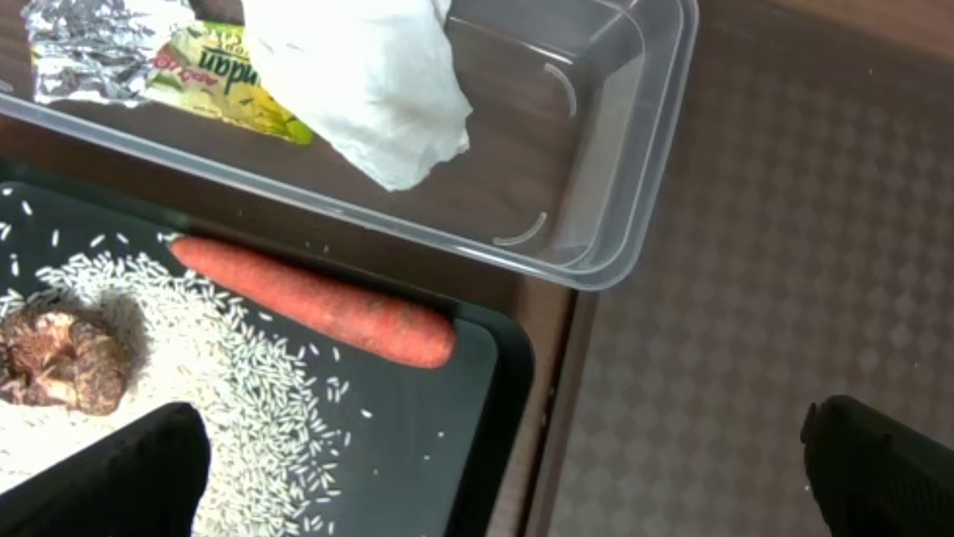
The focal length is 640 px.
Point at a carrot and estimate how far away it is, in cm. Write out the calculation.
Location: (380, 323)
Endpoints: (178, 257), (453, 349)
Size in pixels = √((453 - 178)² + (349 - 257)²) = 290 px
Actual size ≈ 13.1 cm
Distance = focal length · actual size / size in pixels = 640 · 13.1 / 290 = 28.9 cm
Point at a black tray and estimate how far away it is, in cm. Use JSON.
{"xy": [437, 434], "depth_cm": 30.7}
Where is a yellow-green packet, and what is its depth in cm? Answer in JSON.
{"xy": [203, 80], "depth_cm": 28.9}
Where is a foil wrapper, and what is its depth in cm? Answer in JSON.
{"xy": [108, 10], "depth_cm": 28.1}
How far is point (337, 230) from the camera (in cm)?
31.3
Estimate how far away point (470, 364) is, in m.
0.313
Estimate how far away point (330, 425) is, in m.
0.298
